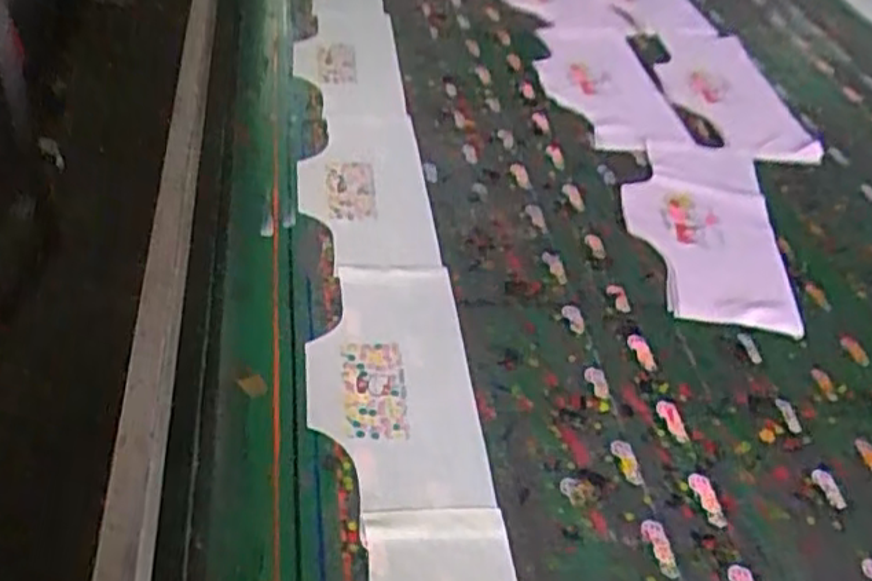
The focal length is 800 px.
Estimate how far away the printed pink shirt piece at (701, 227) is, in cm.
85.3
